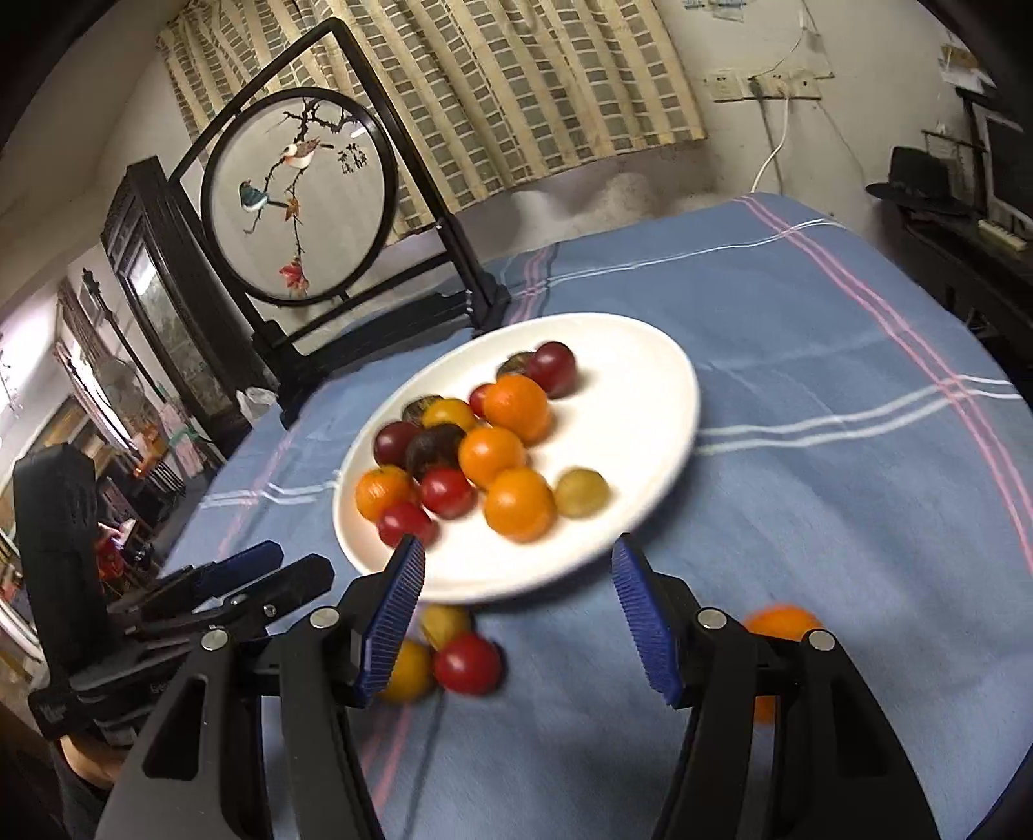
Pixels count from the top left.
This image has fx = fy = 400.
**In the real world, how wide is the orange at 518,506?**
3.7 centimetres.

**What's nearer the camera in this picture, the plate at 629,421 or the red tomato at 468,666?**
The red tomato.

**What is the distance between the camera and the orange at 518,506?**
19.5 centimetres.

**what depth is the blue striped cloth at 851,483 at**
14.8 centimetres.

